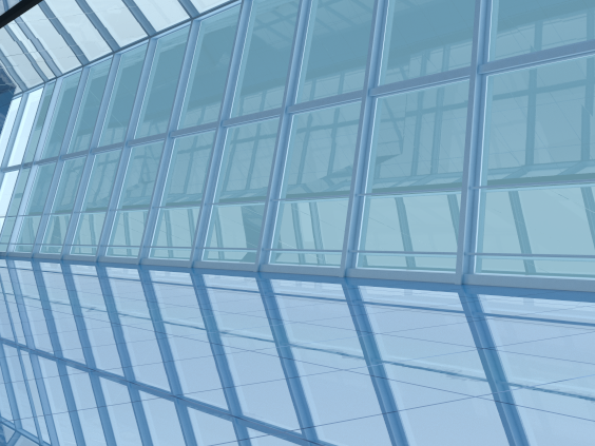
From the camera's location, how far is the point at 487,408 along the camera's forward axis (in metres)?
4.31

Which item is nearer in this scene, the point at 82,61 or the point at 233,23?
the point at 82,61

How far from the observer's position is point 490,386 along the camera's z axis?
4.78 m

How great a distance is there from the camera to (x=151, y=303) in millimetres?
9518

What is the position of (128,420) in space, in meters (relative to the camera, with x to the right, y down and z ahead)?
(-0.73, 0.79, 4.28)

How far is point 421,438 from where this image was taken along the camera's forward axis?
12.6ft

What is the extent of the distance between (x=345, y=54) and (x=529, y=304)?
3935 centimetres

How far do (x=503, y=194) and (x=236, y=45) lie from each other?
38.1m

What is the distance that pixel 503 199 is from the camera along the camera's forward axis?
51863 mm

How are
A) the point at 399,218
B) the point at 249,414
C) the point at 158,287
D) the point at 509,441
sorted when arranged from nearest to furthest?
the point at 509,441 → the point at 249,414 → the point at 158,287 → the point at 399,218

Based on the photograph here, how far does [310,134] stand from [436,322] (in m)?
36.8

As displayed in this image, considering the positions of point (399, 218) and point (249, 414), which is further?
point (399, 218)

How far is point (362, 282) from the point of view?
434 inches

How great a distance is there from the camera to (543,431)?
3882 mm

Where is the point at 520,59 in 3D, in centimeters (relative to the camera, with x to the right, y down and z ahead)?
(245, -173, 1006)

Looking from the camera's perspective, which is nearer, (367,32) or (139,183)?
(139,183)

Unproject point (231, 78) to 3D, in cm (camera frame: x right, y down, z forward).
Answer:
(-110, -236, 1570)

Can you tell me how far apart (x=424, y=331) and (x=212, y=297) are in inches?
139

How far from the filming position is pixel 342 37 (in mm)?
46609

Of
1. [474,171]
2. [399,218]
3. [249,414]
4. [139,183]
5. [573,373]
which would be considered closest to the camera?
[249,414]

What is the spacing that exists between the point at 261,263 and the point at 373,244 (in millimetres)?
32633

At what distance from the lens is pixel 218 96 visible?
40822 millimetres

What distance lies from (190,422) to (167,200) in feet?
112
